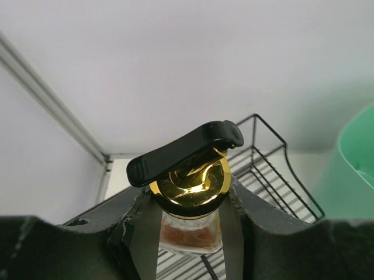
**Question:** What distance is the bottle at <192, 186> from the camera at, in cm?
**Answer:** 10.3 cm

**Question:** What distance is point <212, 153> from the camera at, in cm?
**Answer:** 9.7 cm

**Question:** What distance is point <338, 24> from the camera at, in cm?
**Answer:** 39.7 cm

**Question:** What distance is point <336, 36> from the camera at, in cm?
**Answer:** 41.3 cm

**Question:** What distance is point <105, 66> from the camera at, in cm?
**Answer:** 50.2 cm

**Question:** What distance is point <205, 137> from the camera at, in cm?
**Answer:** 9.0 cm

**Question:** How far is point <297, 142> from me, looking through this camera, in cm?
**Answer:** 67.2 cm

